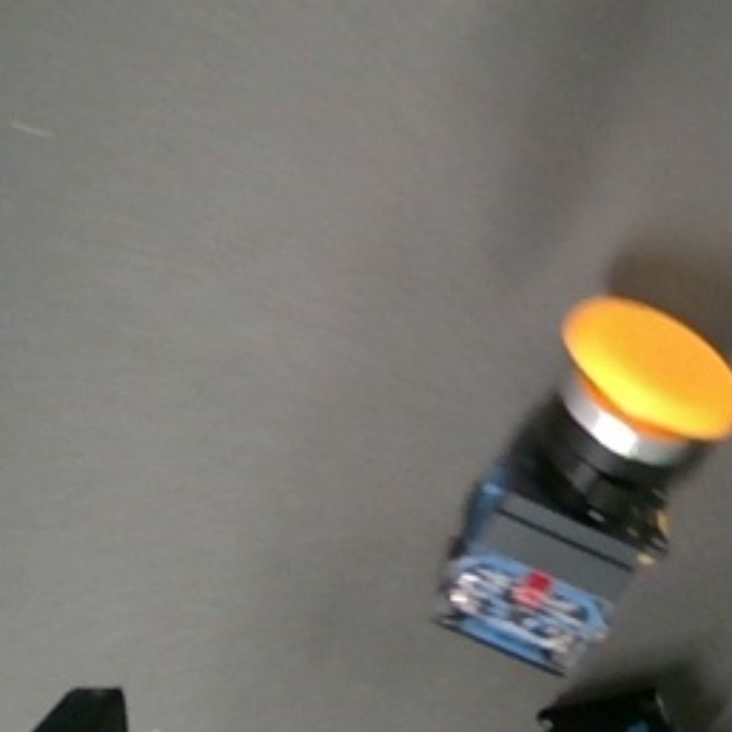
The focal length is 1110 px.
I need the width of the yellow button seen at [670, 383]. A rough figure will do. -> 0.04 metres
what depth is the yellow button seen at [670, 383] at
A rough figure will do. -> 0.22 metres
